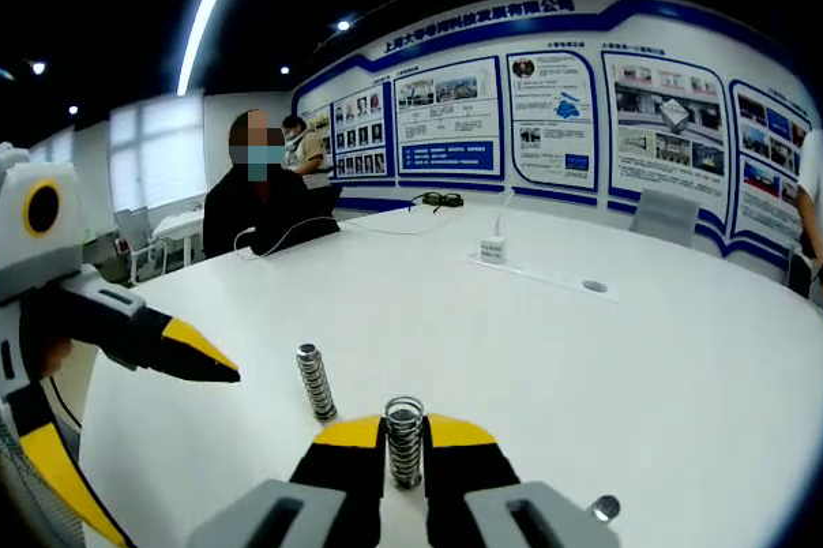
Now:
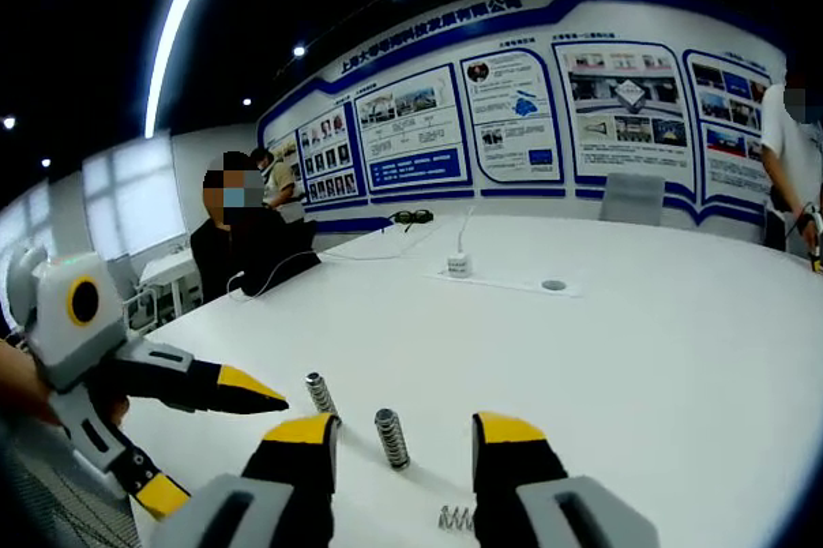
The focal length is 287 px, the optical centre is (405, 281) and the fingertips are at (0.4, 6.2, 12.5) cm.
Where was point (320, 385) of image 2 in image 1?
[316, 361]
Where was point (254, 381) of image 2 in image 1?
[204, 340]
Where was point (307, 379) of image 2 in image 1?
[299, 352]
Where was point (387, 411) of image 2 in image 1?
[403, 410]
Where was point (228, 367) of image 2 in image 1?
[179, 320]
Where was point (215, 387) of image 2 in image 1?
[160, 340]
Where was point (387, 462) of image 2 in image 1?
[390, 474]
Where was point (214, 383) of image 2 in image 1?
[159, 335]
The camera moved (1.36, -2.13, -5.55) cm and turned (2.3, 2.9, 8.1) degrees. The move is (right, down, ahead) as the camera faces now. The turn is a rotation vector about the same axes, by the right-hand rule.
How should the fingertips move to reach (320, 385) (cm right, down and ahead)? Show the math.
Match in image 1: (316, 361)
Lens distortion: small
With the camera's turn undone = (316, 361) rotated by (-2.3, -2.9, -8.1) degrees = (312, 388)
Shift in x = 312 - 320 = -8 px, too small to triangulate
Depth ≈ 21.1 cm
Right of the camera ≈ -6.7 cm
Down from the camera ≈ 8.3 cm
Offset = (right, down, depth) - fingertips = (-6.7, 8.3, 21.1) - (0.4, 6.2, 12.5) = (-7.1, 2.1, 8.6) cm
Between the fingers? no
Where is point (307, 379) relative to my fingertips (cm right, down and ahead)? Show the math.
Match in image 1: (299, 352)
Lens distortion: too large to triangulate
Depth ≈ 21.0 cm
Right of the camera ≈ -7.8 cm
Down from the camera ≈ 7.8 cm
Offset = (right, down, depth) - fingertips = (-7.8, 7.8, 21.0) - (0.4, 6.2, 12.5) = (-8.2, 1.6, 8.5) cm
Between the fingers? no
